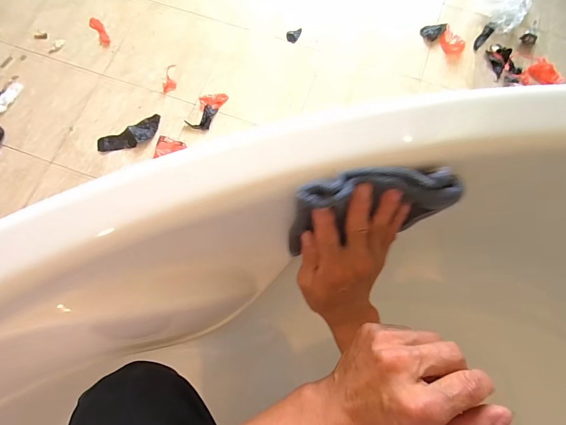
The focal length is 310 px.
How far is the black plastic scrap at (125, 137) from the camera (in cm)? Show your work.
Opposite edges: (97, 150), (159, 123)
Actual span ≈ 18.8 cm
Span in pixels = √((159 − 97)² + (150 − 123)²) = 68 px
Distance from the camera = focal length × actual span ÷ span in pixels = 310 × 18.8 ÷ 68 = 85.7 cm
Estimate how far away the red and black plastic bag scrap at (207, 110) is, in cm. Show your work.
Opposite edges: (218, 93), (195, 129)
Actual span ≈ 12.0 cm
Span in pixels = √((218 − 195)² + (129 − 93)²) = 43 px
Distance from the camera = focal length × actual span ÷ span in pixels = 310 × 12.0 ÷ 43 = 86.5 cm
